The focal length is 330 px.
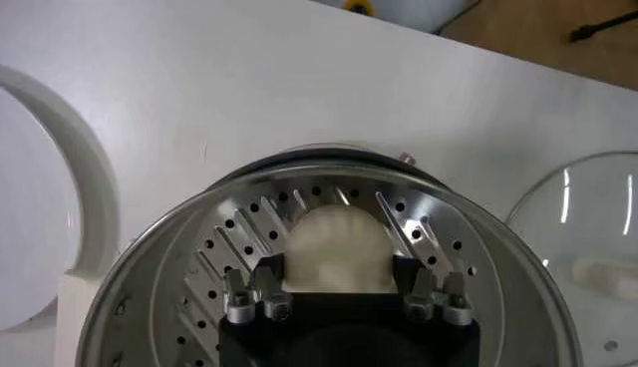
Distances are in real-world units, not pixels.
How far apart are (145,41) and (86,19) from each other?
6.5 cm

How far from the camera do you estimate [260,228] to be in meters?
0.246

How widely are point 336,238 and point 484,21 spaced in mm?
1106

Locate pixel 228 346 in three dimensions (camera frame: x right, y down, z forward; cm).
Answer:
(-3.7, 6.4, 12.9)

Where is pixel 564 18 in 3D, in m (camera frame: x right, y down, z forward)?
(0.780, -0.536, 1.043)

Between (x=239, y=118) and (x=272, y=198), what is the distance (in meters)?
0.168

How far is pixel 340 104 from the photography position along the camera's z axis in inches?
14.62

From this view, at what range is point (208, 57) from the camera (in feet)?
1.183

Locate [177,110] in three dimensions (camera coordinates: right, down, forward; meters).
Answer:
(-0.165, -0.085, 0.371)

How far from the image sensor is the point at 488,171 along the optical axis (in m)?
0.385

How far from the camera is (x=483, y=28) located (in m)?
1.038

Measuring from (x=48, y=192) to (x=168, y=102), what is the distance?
0.178 m

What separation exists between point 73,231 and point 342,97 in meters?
0.353

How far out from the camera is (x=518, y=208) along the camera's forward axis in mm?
390

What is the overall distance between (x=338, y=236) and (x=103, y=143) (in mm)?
318

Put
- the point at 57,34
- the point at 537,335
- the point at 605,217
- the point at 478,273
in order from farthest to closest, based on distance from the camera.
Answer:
the point at 605,217
the point at 57,34
the point at 478,273
the point at 537,335

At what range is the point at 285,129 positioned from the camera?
1.233 ft

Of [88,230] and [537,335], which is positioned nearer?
[537,335]

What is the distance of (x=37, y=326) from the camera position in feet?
1.384

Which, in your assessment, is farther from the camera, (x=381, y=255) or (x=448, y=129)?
(x=448, y=129)

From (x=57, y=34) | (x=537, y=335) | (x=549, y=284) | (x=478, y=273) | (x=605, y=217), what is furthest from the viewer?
(x=605, y=217)

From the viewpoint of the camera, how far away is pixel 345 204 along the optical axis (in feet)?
0.810

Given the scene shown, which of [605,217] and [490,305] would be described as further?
[605,217]
